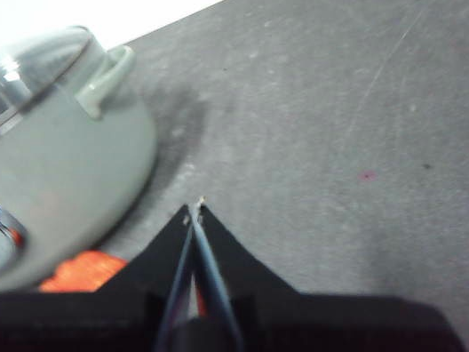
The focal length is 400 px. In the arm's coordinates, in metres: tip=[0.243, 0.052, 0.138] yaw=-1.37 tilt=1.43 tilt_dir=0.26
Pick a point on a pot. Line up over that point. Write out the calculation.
Pot: at (35, 165)
Going straight down, the gripper lands: below the picture
Error right in the picture: about -0.133 m
Error up in the picture: about 0.137 m
Picture right, in the arm's axes = (cos(yaw), sin(yaw)) = (cos(-1.37), sin(-1.37)) = (0.199, -0.980)
Picture up, in the arm's axes = (-sin(yaw), cos(yaw)) = (0.980, 0.199)
Move = error right * picture right + error up * picture up = -0.133 * (0.199, -0.980) + 0.137 * (0.980, 0.199) = (0.108, 0.158) m
Target = tip + move = (0.243, 0.052) + (0.108, 0.158) = (0.351, 0.210) m
Length of the move = sqrt(0.108^2 + 0.158^2) = 0.191 m
Lined up already (within 0.02 m)? 0.191 >= 0.02, so no
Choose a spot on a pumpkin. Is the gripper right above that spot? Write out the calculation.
Pumpkin: at (84, 271)
Going straight down, the gripper lands: below the picture
Error right in the picture: about -0.109 m
Error up in the picture: about 0.076 m
Picture right, in the arm's axes = (cos(yaw), sin(yaw)) = (cos(-1.37), sin(-1.37)) = (0.199, -0.980)
Picture up, in the arm's axes = (-sin(yaw), cos(yaw)) = (0.980, 0.199)
Move = error right * picture right + error up * picture up = -0.109 * (0.199, -0.980) + 0.076 * (0.980, 0.199) = (0.053, 0.122) m
Target = tip + move = (0.243, 0.052) + (0.053, 0.122) = (0.296, 0.174) m
Length of the move = sqrt(0.053^2 + 0.122^2) = 0.133 m
Lined up (within 0.02 m)? 0.133 >= 0.02, so no
